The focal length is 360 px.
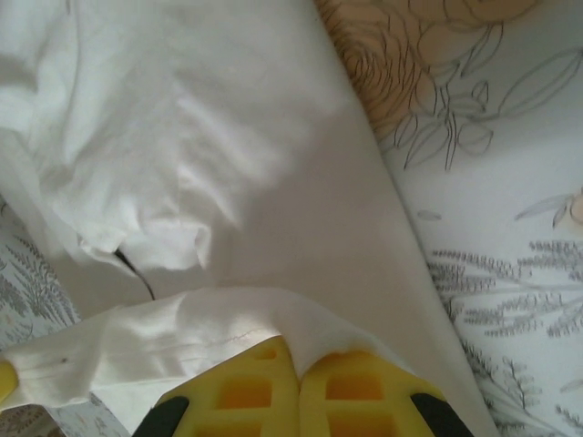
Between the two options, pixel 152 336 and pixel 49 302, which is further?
pixel 49 302

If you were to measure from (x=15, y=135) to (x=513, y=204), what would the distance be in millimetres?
246

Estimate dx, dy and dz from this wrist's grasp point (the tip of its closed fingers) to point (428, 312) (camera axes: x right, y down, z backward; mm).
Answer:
(46, -2, -31)

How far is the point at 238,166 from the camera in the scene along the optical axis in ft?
0.435

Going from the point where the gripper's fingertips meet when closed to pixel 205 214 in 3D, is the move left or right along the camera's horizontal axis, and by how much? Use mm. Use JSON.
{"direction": "left", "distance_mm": 37}

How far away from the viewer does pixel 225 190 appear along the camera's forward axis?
0.139 metres

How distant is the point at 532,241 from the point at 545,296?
1.9 cm

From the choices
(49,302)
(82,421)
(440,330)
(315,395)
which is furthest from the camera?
(82,421)

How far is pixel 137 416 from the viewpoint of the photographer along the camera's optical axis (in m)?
0.276

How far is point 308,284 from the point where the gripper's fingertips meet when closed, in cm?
4.7

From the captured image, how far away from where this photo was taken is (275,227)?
137 mm

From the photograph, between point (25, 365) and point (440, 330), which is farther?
point (25, 365)

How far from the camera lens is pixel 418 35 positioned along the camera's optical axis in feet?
0.313

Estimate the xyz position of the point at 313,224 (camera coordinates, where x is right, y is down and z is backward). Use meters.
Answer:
(0.007, 0.002, -0.129)

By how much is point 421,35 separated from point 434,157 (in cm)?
3.4

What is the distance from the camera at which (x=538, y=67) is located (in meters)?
0.086

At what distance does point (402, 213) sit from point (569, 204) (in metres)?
0.045

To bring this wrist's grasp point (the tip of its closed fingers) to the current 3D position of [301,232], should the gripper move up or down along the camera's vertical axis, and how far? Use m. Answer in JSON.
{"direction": "up", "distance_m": 0.030}

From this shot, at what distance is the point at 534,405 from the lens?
0.127 meters

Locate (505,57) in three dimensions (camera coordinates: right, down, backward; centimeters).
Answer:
(5.3, -4.0, -8.9)

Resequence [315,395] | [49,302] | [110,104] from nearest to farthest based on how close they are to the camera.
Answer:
1. [315,395]
2. [110,104]
3. [49,302]

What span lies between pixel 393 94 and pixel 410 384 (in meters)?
0.079

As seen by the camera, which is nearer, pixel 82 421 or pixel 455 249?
pixel 455 249

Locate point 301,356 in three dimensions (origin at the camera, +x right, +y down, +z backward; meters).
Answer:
(0.002, 0.030, -0.077)

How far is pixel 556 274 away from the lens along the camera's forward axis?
10.5cm

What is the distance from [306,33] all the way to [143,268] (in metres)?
0.158

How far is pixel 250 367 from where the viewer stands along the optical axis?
0.074 metres
